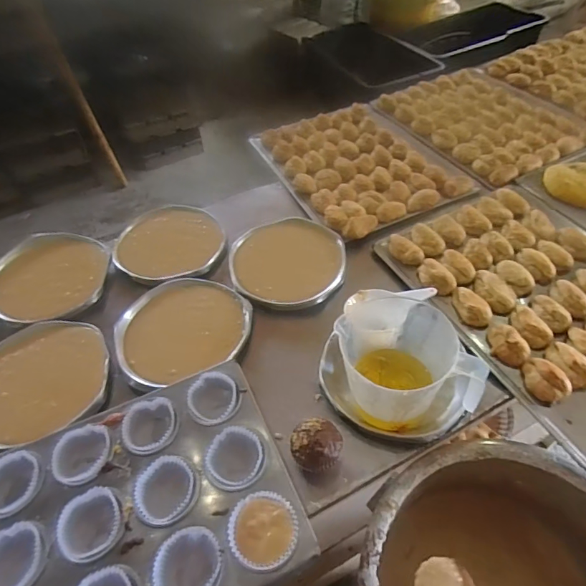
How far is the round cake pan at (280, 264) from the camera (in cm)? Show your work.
Edge pixels: (228, 264), (346, 264)
Physical span ≈ 20.1 cm
Apparent span = 346 - 228 = 118 px
Focal length ≈ 430 px
Depth = focal length · physical span / apparent span = 430 · 20.1 / 118 = 73.2 cm
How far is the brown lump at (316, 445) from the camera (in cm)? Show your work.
Edge pixels: (315, 417), (315, 473)
Physical span ≈ 6.8 cm
Apparent span = 473 - 417 = 56 px
Depth = focal length · physical span / apparent span = 430 · 6.8 / 56 = 52.2 cm
